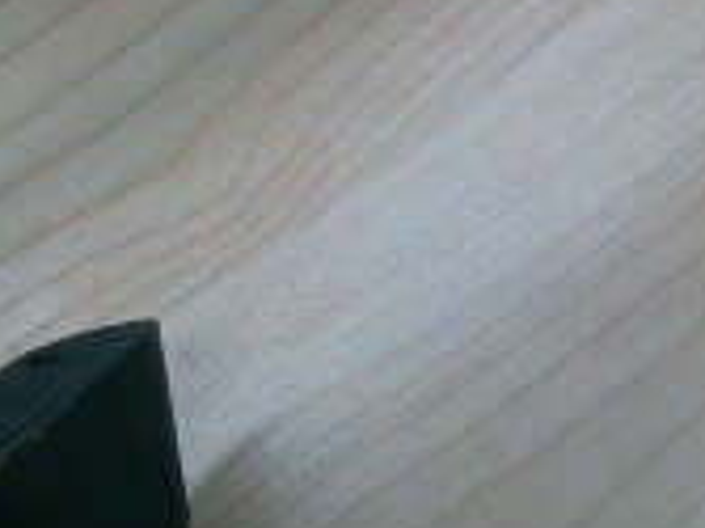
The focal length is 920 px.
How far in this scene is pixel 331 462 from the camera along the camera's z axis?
0.086m

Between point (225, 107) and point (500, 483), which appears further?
point (225, 107)

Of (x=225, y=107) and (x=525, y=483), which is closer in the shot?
(x=525, y=483)

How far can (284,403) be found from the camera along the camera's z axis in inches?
3.54

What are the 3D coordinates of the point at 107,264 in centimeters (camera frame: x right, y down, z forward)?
(-2.4, 0.0, 10.1)

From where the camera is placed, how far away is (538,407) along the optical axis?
8.5 cm

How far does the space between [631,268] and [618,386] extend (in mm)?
13

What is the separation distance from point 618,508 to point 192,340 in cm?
4.5

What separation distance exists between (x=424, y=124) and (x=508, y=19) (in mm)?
18

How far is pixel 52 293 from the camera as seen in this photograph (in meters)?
0.100

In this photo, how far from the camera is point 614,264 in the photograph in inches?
3.58

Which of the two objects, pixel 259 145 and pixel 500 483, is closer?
pixel 500 483

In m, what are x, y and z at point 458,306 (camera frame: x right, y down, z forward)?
(0.011, 0.004, 0.092)

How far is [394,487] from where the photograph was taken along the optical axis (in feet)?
0.275

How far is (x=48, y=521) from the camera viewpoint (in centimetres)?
6.5

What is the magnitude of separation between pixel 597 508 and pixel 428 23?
6.0cm

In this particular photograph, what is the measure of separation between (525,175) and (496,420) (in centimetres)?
2.8

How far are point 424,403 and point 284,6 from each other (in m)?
0.053

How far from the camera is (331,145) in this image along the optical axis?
104 mm

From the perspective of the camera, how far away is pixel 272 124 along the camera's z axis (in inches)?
4.18

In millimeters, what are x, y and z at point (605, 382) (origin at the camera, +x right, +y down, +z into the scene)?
(24, 11, 85)
